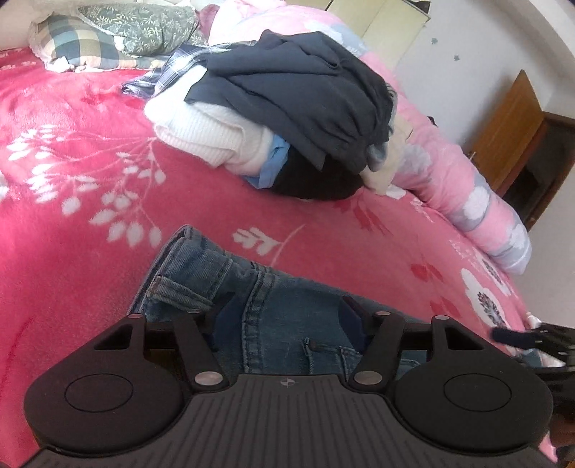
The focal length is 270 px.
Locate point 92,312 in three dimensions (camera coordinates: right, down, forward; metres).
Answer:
(-0.108, 0.041, 0.115)

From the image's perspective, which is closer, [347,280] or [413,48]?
[347,280]

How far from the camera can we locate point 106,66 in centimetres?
39.3

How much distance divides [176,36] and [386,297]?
866 millimetres

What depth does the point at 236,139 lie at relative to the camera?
283 millimetres

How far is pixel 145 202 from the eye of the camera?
8.08 inches

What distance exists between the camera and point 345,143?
0.327m

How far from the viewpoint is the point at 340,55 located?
13.29 inches

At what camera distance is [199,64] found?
328 mm

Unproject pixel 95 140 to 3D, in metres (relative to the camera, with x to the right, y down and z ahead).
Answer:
(-0.213, -0.106, 0.225)

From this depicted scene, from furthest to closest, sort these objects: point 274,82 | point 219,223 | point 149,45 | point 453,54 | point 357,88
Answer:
point 453,54 → point 149,45 → point 357,88 → point 274,82 → point 219,223

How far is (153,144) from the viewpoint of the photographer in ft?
0.915

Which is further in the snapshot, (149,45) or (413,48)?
(413,48)

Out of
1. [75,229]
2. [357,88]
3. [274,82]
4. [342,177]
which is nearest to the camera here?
[75,229]

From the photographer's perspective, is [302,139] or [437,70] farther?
[437,70]

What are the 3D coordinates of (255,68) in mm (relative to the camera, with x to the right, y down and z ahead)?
(-39, -194, 267)

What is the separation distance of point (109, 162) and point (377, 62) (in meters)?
0.819

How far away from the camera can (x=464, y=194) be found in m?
0.718

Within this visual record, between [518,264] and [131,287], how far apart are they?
4.273 feet

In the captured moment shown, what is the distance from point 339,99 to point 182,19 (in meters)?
0.728

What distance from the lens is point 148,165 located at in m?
0.244

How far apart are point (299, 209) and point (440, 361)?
1.001 feet

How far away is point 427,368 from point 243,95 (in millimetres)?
301
